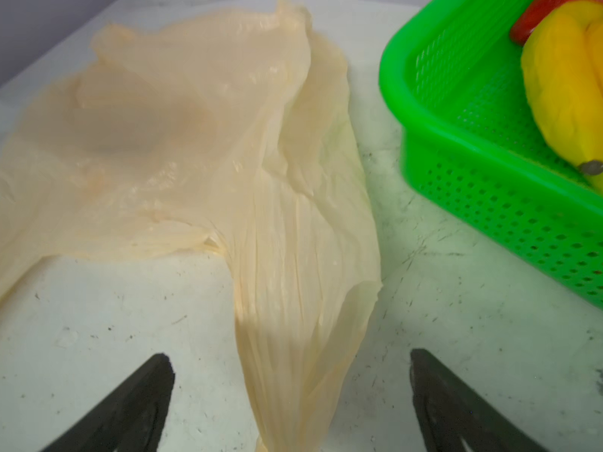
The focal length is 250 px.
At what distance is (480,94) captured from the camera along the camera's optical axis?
27.1 centimetres

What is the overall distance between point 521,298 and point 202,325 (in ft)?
0.761

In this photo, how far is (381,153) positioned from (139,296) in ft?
0.822

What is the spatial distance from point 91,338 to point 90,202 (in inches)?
4.68

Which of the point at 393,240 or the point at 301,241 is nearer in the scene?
the point at 301,241

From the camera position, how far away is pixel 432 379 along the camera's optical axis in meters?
0.084

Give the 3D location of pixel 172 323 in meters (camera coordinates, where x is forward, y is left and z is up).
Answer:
(0.195, 0.101, -0.071)

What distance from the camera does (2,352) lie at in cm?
19.2

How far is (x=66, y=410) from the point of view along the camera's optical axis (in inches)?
6.80

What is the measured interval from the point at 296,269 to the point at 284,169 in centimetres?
5.7

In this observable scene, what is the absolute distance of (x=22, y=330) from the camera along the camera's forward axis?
19.8cm

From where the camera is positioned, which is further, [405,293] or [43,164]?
[43,164]

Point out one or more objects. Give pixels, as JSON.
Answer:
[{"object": "thin translucent peach plastic bag", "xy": [164, 136]}]

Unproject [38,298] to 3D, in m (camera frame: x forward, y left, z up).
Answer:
(0.209, 0.229, -0.059)

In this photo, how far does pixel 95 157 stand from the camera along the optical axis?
0.853ft

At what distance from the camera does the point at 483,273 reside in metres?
0.198

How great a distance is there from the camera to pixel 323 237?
0.138 metres

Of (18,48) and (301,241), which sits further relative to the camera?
(18,48)
